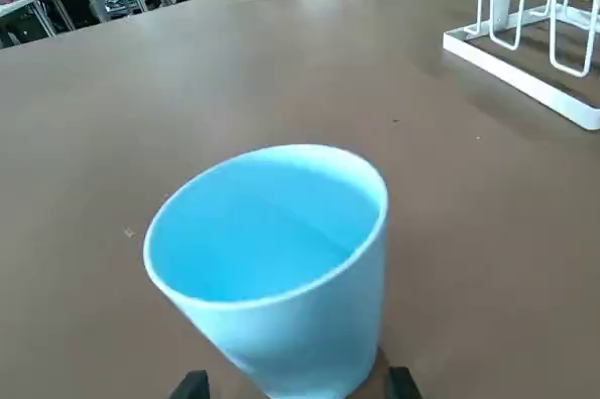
**Question:** Q: in the gripper frame, how should the end effector translate to align with the blue ceramic cup @ [324, 333]? Reply in plain English.
**Answer:** Approximately 9 mm to the right and 33 mm up.

**Question:** What's the camera's distance to the blue ceramic cup @ [324, 333]? Reply in plain English.
**Answer:** It's about 114 mm away.

